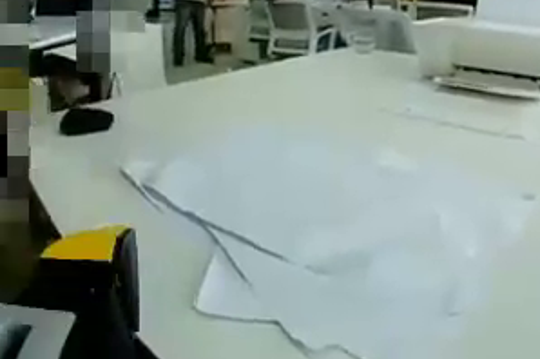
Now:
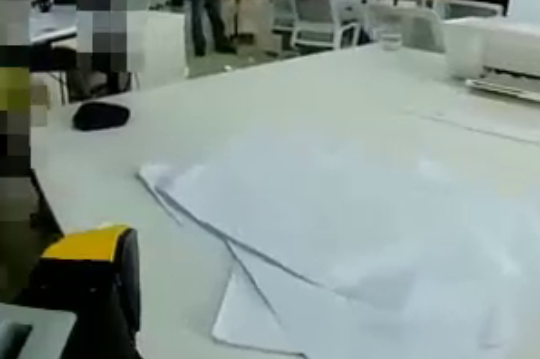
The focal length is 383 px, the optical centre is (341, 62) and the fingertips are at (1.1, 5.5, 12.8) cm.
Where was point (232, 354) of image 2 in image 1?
[213, 324]
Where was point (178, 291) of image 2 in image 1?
[164, 271]
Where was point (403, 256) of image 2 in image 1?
[373, 238]
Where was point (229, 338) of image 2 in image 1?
[209, 309]
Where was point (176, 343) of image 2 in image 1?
[162, 316]
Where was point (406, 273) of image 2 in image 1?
[376, 252]
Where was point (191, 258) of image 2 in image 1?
[175, 242]
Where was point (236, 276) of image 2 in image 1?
[217, 257]
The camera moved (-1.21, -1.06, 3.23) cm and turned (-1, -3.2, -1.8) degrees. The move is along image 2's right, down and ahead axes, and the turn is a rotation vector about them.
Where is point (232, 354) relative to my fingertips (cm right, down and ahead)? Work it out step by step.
Match in image 1: (213, 324)
Lens distortion: too large to triangulate
Estimated depth ≈ 18.5 cm
Right of the camera ≈ -7.0 cm
Down from the camera ≈ 18.8 cm
From the fingertips = (right, down, depth) - fingertips = (-7.0, 18.8, 18.5) - (1.1, 5.5, 12.8) = (-8.1, 13.3, 5.7) cm
Is that point where the fingertips would close? no
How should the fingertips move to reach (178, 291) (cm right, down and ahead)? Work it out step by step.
Match in image 1: (164, 271)
Lens distortion: too large to triangulate
Estimated depth ≈ 23.3 cm
Right of the camera ≈ -12.4 cm
Down from the camera ≈ 17.4 cm
From the fingertips = (right, down, depth) - fingertips = (-12.4, 17.4, 23.3) - (1.1, 5.5, 12.8) = (-13.5, 11.9, 10.5) cm
Is that point where the fingertips would close? no
